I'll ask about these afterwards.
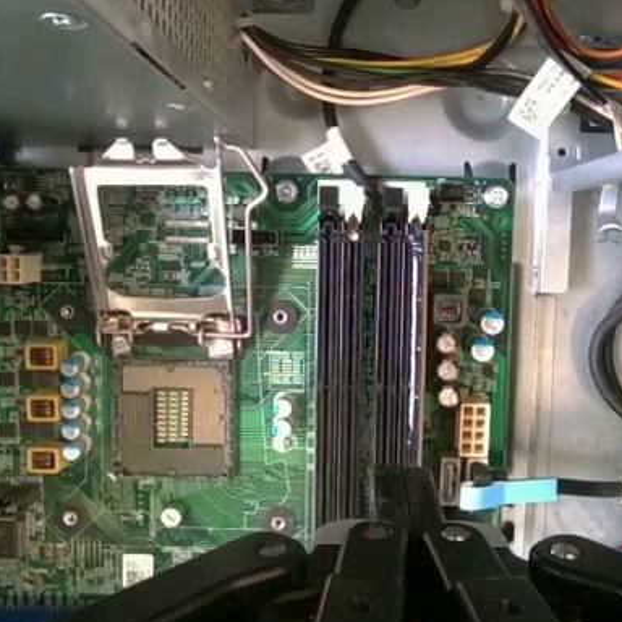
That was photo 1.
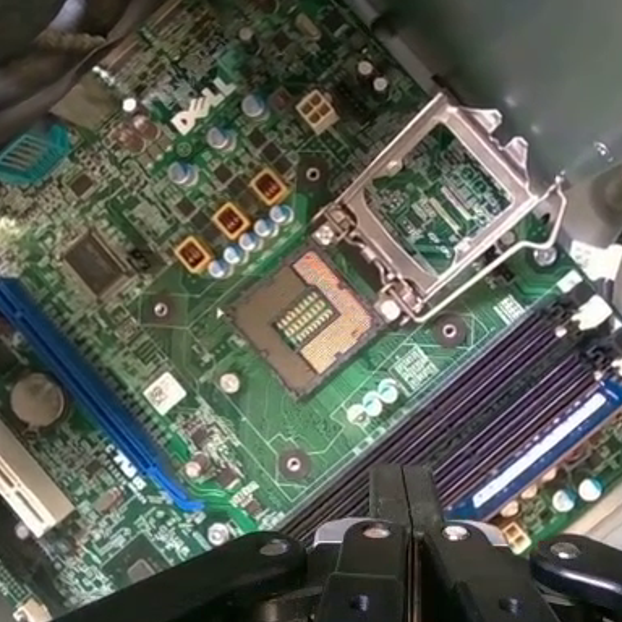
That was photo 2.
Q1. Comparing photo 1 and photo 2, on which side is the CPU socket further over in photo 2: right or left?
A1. Right.

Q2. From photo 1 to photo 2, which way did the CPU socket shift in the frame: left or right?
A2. Right.

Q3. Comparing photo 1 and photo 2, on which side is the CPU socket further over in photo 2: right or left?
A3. Right.

